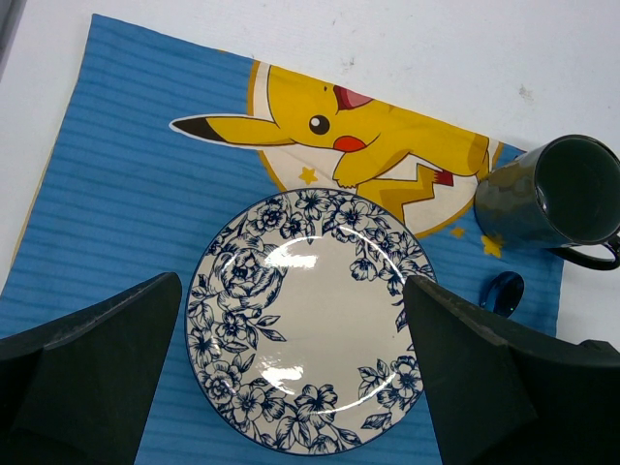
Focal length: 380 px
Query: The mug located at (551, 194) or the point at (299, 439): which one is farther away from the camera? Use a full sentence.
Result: Seen from the camera, of the mug located at (551, 194) and the point at (299, 439) the further one is the mug located at (551, 194).
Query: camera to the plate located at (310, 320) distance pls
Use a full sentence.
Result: The camera is separated from the plate located at (310, 320) by 12.7 inches.
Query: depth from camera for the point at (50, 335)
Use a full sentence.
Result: Looking through the camera, the point at (50, 335) is about 3.3 inches away.
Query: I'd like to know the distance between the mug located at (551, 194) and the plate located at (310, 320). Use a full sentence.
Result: In the real scene, the mug located at (551, 194) and the plate located at (310, 320) are separated by 10.2 inches, point to point.
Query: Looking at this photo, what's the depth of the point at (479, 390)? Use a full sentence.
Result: Looking through the camera, the point at (479, 390) is about 3.4 inches away.
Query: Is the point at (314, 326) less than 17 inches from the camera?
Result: yes
